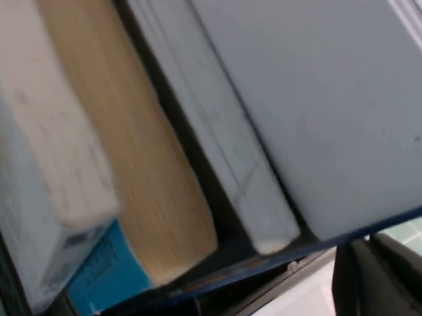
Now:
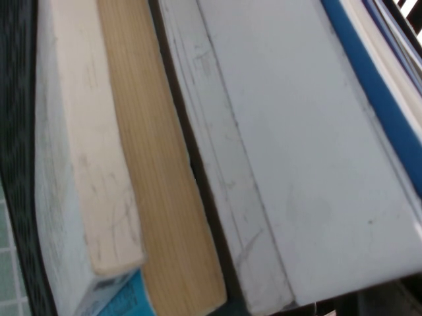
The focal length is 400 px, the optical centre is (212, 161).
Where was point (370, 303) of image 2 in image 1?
on the gripper
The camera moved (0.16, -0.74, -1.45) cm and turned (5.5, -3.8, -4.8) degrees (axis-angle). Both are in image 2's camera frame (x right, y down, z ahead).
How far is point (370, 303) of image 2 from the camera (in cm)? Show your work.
Same point in image 1: it moves with the camera, so can't triangulate
Depth ≈ 7.8 cm
